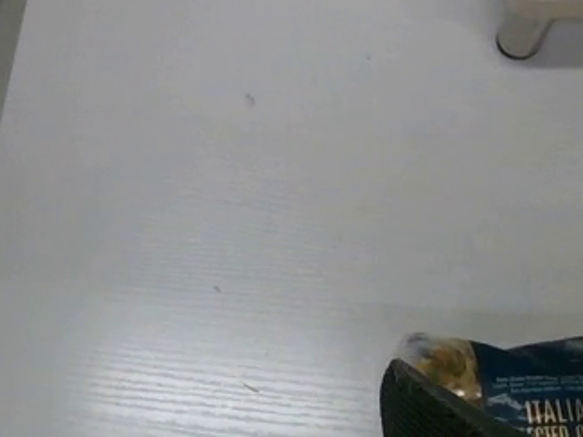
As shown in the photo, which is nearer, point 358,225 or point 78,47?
point 358,225

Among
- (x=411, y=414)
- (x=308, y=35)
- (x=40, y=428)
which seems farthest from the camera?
(x=308, y=35)

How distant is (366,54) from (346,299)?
0.488 ft

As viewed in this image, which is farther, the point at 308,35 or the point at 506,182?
the point at 308,35

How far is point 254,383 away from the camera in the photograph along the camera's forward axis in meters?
0.377

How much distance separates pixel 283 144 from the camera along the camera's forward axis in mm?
421

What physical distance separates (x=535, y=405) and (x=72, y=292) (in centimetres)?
24.8

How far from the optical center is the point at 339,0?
17.73 inches

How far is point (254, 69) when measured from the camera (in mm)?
437

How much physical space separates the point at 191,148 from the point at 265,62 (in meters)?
0.070

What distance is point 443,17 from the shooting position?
1.458ft

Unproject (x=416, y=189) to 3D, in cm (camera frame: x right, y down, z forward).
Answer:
(6.9, -1.5, 41.0)

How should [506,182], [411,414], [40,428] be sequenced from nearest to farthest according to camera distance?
[411,414], [40,428], [506,182]

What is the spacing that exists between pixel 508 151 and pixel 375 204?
79 mm

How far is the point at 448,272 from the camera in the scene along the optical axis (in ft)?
1.295

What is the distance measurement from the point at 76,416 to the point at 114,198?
0.128 metres

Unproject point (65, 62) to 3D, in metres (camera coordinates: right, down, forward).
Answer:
(-0.143, -0.099, 0.443)

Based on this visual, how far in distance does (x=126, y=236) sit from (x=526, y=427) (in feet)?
0.763

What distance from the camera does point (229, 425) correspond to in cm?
37.0

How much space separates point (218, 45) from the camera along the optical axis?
1.454ft

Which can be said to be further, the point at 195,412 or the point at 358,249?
the point at 358,249

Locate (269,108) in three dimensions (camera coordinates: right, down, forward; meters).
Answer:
(-0.014, -0.064, 0.429)

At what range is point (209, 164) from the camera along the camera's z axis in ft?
1.372
